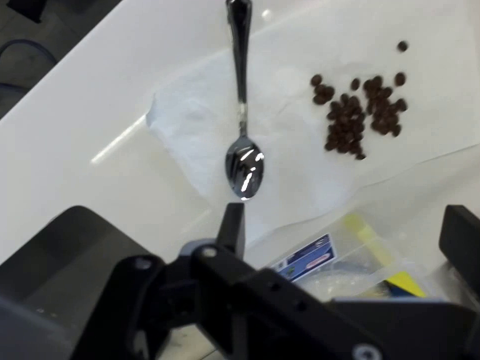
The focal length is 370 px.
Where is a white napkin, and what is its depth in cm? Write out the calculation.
Location: (336, 40)
Edges: (249, 135), (474, 46)
Size in pixels = sqrt((474 - 249)^2 + (135 - 46)^2) = 242 px
Actual size: about 20.8 cm
Depth = focal length * actual size / size in pixels = 370 * 20.8 / 242 = 31.8 cm
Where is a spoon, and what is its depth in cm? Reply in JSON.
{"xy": [245, 156], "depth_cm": 33.9}
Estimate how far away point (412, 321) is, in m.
0.088
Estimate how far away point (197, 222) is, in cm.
37.1
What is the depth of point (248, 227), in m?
0.382
